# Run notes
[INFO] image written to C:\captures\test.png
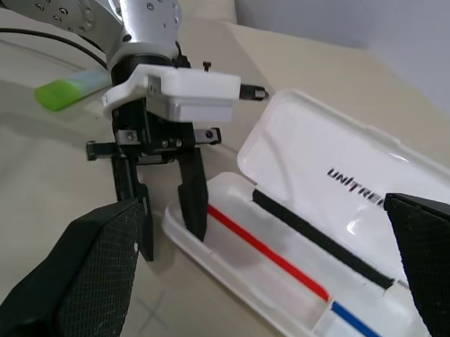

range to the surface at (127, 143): 23 cm
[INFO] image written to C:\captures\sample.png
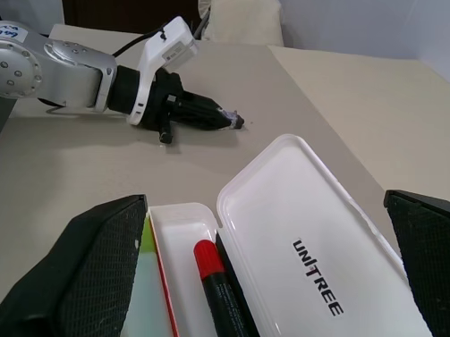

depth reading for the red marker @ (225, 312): 21 cm
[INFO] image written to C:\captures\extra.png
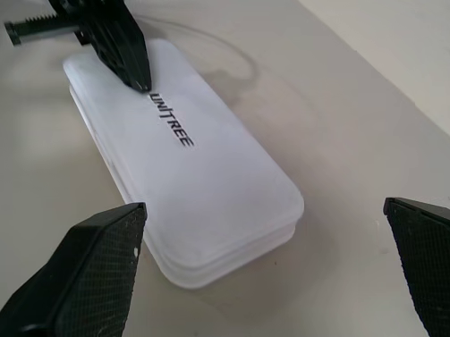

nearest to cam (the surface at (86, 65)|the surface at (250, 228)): the surface at (250, 228)
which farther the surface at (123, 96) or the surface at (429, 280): the surface at (123, 96)
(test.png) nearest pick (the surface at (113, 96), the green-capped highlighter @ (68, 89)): the surface at (113, 96)
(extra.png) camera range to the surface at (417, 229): 8 cm
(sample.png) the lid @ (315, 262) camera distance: 21 cm
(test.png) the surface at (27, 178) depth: 27 cm
